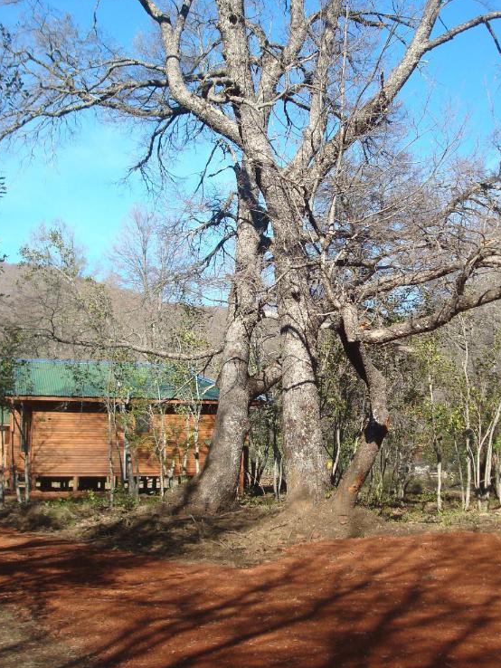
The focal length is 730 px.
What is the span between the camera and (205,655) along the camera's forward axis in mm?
5248

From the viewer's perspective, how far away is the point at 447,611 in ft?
20.2

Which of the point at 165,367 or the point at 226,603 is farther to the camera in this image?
the point at 165,367

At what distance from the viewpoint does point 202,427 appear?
824 inches

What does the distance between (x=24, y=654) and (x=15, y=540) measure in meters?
6.26

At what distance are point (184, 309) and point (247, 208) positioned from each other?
9.76ft

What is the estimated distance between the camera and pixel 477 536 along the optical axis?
938 centimetres

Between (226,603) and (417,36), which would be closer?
(226,603)

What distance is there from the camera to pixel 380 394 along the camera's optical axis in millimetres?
10511

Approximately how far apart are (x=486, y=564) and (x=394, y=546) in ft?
4.75

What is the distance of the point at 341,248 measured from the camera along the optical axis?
34.6 feet

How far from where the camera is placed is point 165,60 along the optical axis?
14.0 metres

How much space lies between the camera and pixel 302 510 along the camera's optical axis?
10.9m

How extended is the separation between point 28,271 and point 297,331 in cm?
814

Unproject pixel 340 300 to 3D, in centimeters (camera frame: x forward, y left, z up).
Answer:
(1027, -127, 48)

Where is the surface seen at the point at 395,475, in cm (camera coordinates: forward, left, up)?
(1850, -368, -359)

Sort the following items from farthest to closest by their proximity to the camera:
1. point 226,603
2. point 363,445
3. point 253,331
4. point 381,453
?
point 381,453
point 253,331
point 363,445
point 226,603

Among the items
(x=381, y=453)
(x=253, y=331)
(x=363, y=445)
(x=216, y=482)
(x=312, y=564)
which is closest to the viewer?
(x=312, y=564)

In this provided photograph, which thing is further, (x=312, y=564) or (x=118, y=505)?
(x=118, y=505)

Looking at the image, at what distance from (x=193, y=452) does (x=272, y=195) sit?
10455 mm

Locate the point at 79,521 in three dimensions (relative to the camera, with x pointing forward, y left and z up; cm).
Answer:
(1337, 311, -341)

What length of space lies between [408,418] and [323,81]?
7624 mm

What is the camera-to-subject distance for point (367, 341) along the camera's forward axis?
10354mm
